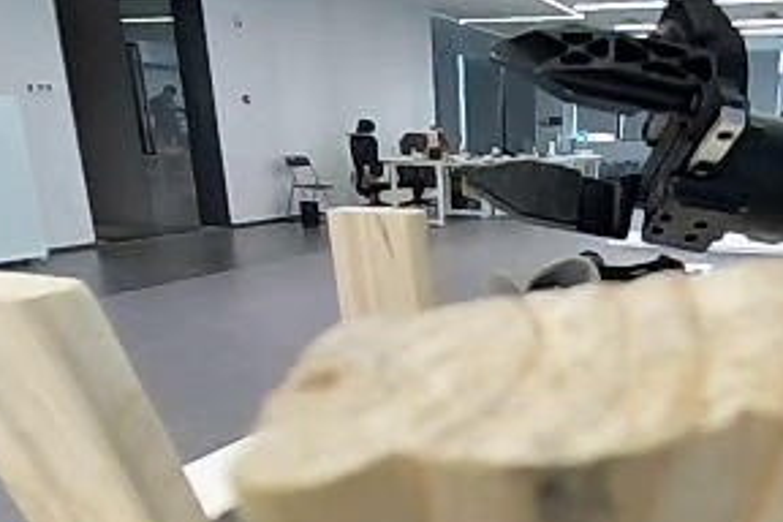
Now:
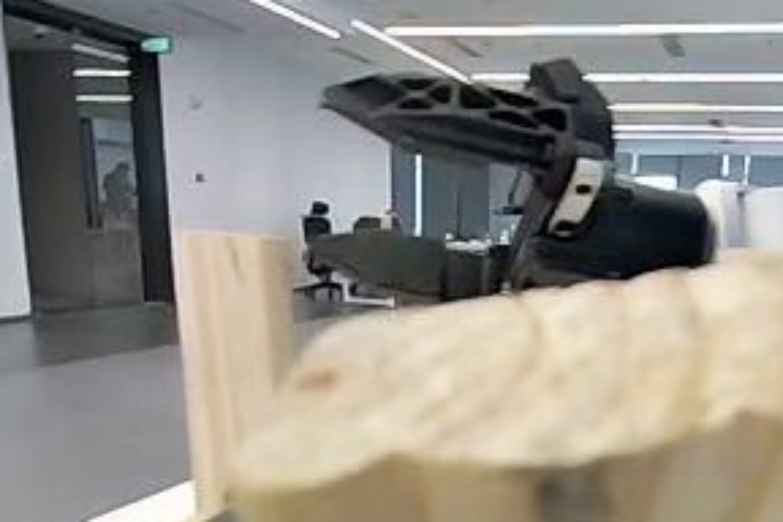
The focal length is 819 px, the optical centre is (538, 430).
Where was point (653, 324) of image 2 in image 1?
on the gripper
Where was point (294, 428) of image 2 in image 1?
on the gripper
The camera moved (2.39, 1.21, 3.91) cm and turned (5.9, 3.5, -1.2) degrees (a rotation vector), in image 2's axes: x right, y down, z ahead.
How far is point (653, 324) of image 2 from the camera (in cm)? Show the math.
Same point in image 1: it moves with the camera, so can't triangulate
Estimated depth ~ 6.6 cm
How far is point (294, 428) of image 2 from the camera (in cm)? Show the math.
Same point in image 1: it moves with the camera, so can't triangulate
Estimated depth ~ 6.3 cm
